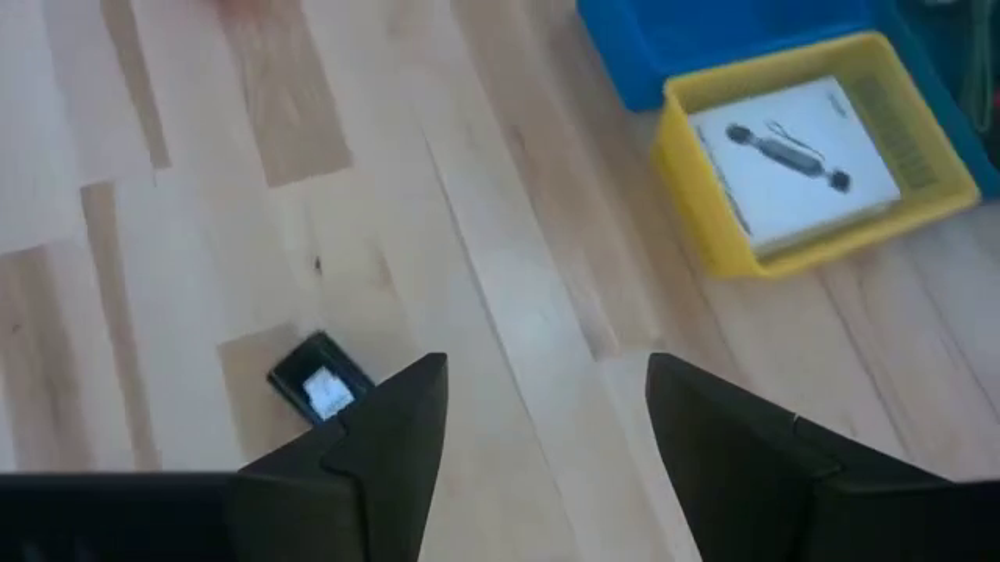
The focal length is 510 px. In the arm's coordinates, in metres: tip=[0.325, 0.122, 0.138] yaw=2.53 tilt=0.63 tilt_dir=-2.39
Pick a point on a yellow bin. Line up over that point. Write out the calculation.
Yellow bin: at (855, 56)
Spot straight below the gripper: (475, 395)
Error right in the picture ≈ 0.218 m
Error up in the picture ≈ 0.197 m
Picture right, in the arm's axes = (cos(yaw), sin(yaw)) = (cos(2.53), sin(2.53)) = (-0.819, 0.574)
Picture up, in the arm's axes = (-sin(yaw), cos(yaw)) = (-0.574, -0.819)
Move = error right × picture right + error up × picture up = 0.218 × (-0.819, 0.574) + 0.197 × (-0.574, -0.819) = (-0.292, -0.036) m
Goal = tip + move = (0.325, 0.122) + (-0.292, -0.036) = (0.033, 0.086) m
Distance to move = √((-0.292)² + (-0.036)²) = 0.294 m
Already lined up (within 0.02 m)? 0.294 ≥ 0.02, so no
